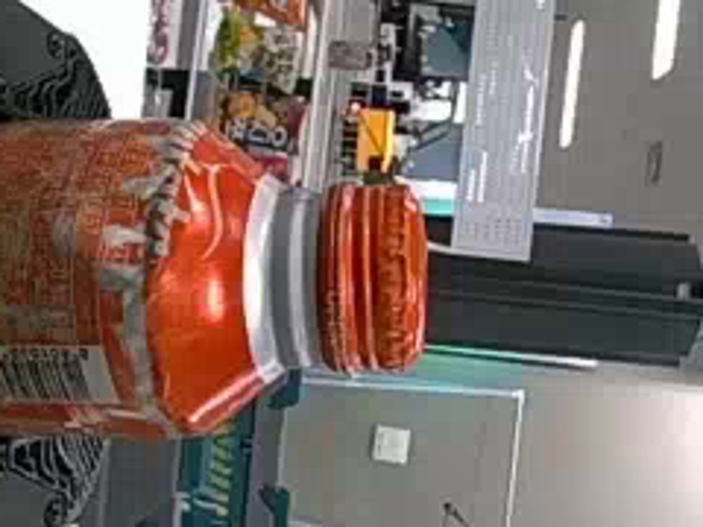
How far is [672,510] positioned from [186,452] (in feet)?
7.944

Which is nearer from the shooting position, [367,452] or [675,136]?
[367,452]

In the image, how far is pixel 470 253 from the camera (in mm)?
1586

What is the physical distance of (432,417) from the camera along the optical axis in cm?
232.1

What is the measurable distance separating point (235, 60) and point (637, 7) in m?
4.351

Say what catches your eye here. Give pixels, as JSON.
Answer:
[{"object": "orange-red bottle", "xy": [33, 282]}]

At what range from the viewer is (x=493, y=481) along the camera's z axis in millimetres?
2300

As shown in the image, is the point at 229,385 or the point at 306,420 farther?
the point at 306,420

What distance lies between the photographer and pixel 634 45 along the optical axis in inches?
189.29

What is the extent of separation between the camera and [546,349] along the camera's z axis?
1640mm

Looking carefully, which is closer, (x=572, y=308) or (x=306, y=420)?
(x=572, y=308)

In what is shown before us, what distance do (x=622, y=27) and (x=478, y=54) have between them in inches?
164.56

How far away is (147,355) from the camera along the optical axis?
0.117 metres

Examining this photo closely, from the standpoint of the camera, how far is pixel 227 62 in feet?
5.048

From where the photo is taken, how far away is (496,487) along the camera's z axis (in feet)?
7.540

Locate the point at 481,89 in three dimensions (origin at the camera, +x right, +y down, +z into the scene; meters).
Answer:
(0.326, -0.436, 1.599)

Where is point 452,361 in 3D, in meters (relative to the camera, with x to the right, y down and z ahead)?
(0.372, 0.362, 2.334)

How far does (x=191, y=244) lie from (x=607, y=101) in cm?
561.6
